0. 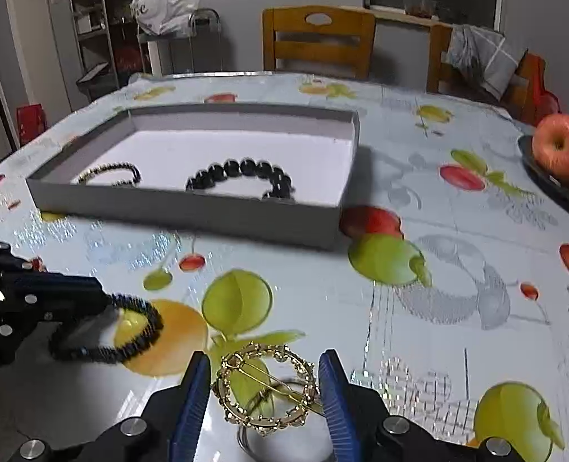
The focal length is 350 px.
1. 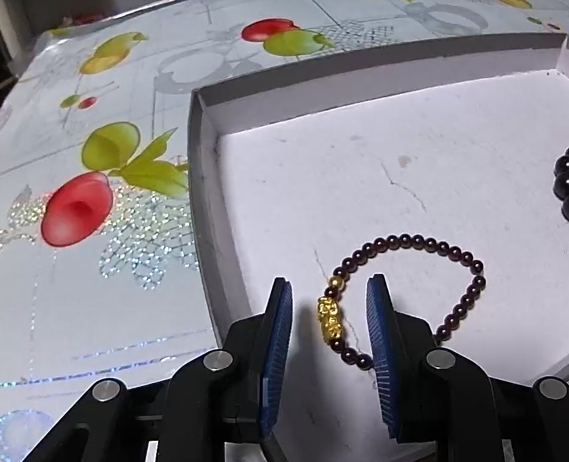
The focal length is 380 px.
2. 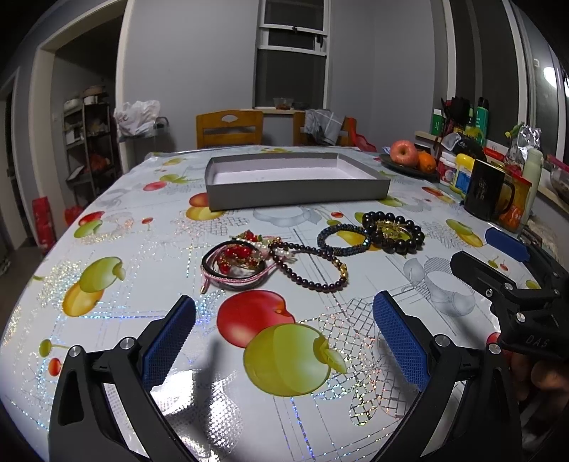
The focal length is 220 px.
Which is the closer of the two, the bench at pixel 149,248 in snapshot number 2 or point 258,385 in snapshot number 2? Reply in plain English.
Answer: Of the bench at pixel 149,248 in snapshot number 2 and point 258,385 in snapshot number 2, the lower depth value goes to point 258,385 in snapshot number 2.
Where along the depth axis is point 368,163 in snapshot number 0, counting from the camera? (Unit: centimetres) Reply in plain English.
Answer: The depth at point 368,163 in snapshot number 0 is 34.2 cm.
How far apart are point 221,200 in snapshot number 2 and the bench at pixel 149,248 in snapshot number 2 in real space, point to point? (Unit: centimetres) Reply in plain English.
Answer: The estimated distance from the bench at pixel 149,248 in snapshot number 2 to point 221,200 in snapshot number 2 is 11.1 cm.
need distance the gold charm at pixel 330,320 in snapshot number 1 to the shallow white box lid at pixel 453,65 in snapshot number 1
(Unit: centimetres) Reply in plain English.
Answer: The straight-line distance between the gold charm at pixel 330,320 in snapshot number 1 and the shallow white box lid at pixel 453,65 in snapshot number 1 is 19.1 cm.
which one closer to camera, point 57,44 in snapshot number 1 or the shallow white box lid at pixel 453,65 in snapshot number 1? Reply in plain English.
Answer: Point 57,44 in snapshot number 1 and the shallow white box lid at pixel 453,65 in snapshot number 1 differ in depth, and the closer of them is the shallow white box lid at pixel 453,65 in snapshot number 1.
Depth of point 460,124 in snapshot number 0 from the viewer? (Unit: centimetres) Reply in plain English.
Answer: Point 460,124 in snapshot number 0 sits 46.5 cm from the camera.
